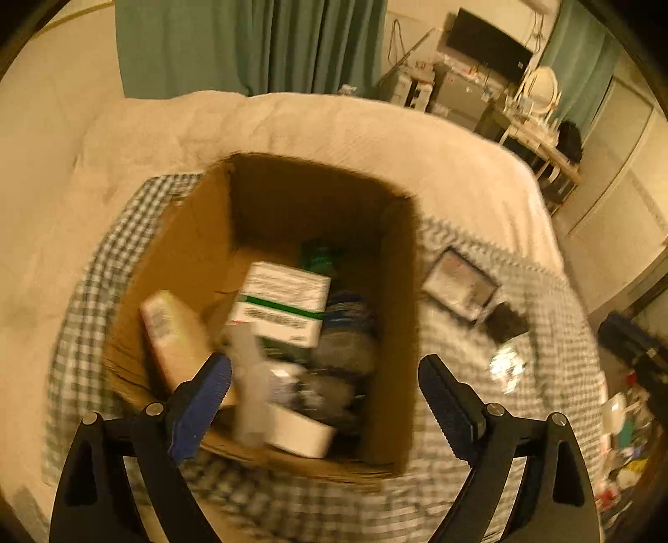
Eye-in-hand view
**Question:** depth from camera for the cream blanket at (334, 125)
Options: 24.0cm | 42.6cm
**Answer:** 42.6cm

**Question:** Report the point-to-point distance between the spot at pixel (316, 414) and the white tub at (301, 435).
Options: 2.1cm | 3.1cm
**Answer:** 3.1cm

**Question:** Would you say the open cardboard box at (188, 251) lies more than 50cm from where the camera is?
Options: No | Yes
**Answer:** No

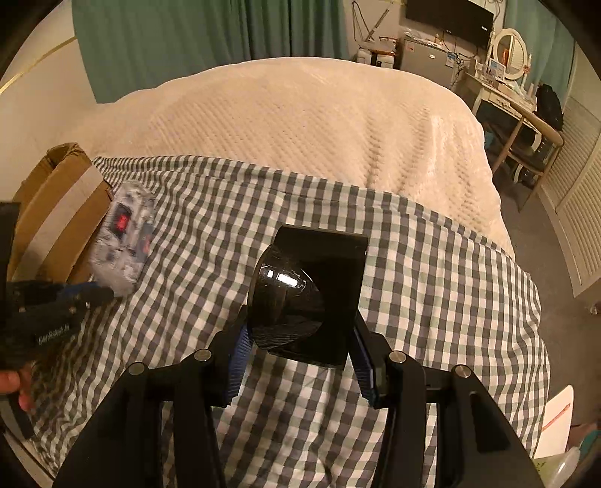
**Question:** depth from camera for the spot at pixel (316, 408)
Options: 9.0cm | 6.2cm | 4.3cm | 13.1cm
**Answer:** 13.1cm

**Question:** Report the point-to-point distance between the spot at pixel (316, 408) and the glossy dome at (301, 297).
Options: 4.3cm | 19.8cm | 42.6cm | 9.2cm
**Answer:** 9.2cm

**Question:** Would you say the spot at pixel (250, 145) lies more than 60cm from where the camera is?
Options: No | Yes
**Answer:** No

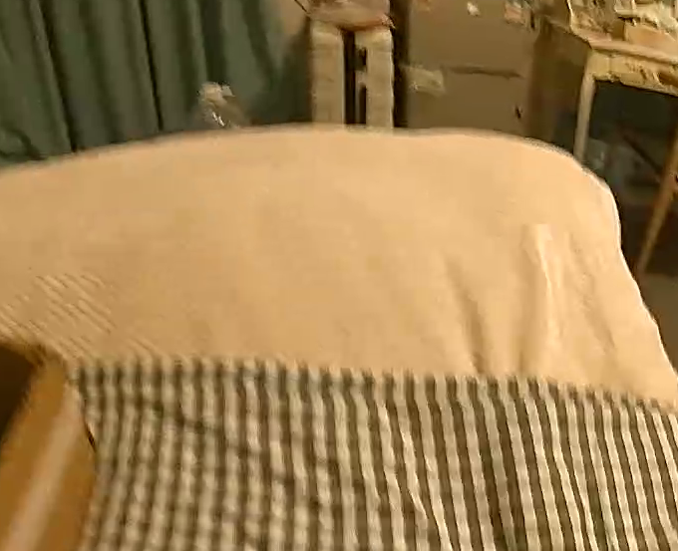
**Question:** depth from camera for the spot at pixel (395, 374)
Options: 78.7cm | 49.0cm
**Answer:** 49.0cm

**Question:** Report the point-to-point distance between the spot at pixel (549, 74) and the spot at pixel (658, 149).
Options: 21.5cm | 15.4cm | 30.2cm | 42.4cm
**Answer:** 42.4cm

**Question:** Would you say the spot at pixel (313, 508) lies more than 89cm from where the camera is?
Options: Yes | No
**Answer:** No

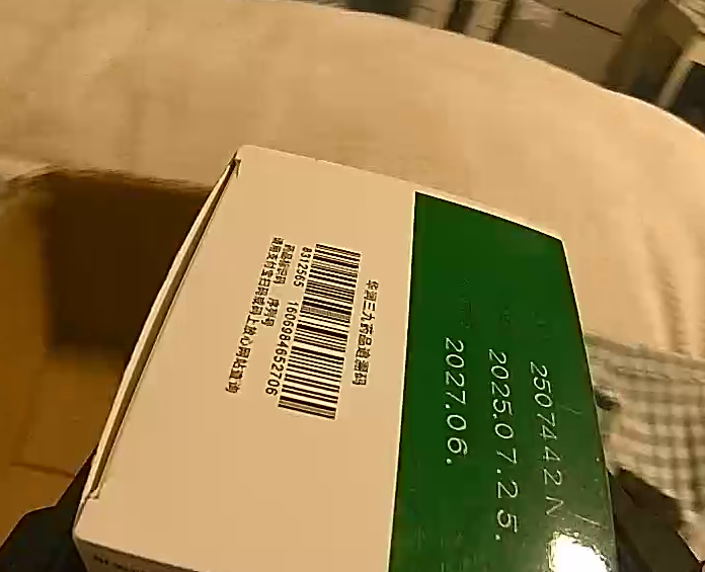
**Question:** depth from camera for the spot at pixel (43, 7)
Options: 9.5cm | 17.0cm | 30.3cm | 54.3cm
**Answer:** 54.3cm

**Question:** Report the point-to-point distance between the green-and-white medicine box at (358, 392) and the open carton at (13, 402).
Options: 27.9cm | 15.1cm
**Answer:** 27.9cm

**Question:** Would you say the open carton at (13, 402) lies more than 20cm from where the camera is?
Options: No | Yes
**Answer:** Yes

